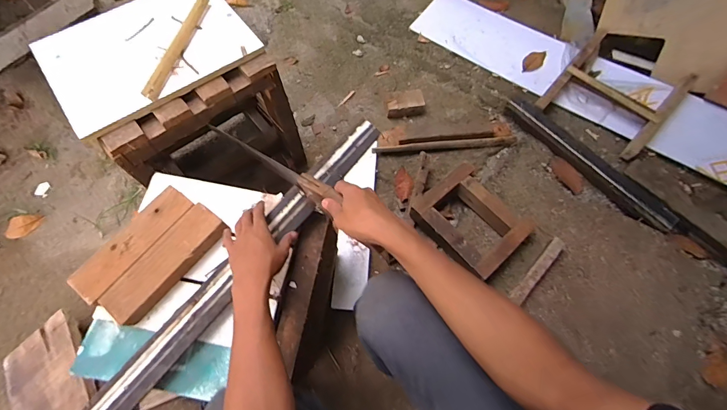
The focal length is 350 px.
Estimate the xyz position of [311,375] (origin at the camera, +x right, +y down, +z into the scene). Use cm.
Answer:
(-12.1, 39.4, 81.5)

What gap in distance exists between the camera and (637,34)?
114.1 centimetres

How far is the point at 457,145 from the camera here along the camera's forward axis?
3.516 feet

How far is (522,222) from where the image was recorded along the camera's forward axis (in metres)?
0.894

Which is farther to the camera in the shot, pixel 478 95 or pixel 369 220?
pixel 478 95

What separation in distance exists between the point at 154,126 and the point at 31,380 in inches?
25.39

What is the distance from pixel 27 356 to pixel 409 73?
50.14 inches

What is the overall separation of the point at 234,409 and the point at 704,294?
109.2 cm

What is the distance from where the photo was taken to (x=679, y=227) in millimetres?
967

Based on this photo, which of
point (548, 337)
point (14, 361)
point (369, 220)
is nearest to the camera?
point (548, 337)

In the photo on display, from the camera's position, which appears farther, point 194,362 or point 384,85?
point 384,85

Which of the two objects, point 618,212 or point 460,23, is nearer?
point 618,212

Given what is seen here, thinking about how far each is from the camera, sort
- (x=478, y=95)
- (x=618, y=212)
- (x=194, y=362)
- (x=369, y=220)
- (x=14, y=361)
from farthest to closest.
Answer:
1. (x=478, y=95)
2. (x=618, y=212)
3. (x=14, y=361)
4. (x=194, y=362)
5. (x=369, y=220)

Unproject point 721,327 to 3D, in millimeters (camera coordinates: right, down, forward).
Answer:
(859, 293, 846)

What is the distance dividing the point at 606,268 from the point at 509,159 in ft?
1.259

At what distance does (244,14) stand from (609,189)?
4.429 ft

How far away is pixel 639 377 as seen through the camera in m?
0.798

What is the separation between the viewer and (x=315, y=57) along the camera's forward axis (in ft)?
4.016

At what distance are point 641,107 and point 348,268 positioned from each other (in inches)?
37.51

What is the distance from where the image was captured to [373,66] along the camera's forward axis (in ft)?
3.944

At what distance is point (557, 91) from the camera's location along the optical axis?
43.33 inches

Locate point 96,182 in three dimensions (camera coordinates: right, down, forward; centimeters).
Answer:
(-80.3, -6.9, 106.3)

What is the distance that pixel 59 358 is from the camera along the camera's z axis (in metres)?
0.784
